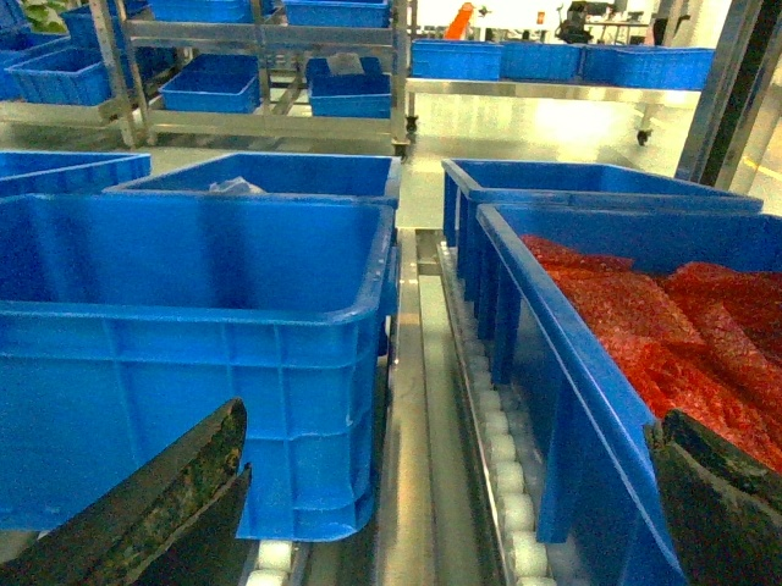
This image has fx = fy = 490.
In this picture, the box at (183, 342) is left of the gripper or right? left
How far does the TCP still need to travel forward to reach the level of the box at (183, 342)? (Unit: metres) 0.14m
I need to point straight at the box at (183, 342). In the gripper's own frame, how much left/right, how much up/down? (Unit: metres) left: 0.13m and down: 0.08m
